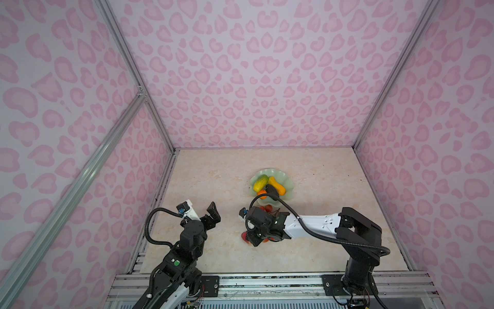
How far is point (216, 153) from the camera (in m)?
1.22
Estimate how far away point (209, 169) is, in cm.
113.9
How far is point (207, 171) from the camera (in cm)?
112.5
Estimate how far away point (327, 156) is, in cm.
119.8
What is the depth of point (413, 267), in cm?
83.4
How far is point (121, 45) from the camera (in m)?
0.78
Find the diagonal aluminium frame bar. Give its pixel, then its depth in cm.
(114, 132), 74.7 cm
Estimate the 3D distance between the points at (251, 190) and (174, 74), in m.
0.67
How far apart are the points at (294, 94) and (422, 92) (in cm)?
52.8
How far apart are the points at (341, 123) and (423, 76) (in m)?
0.41
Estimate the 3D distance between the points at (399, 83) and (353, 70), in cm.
22.0
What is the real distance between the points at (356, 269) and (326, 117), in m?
0.80
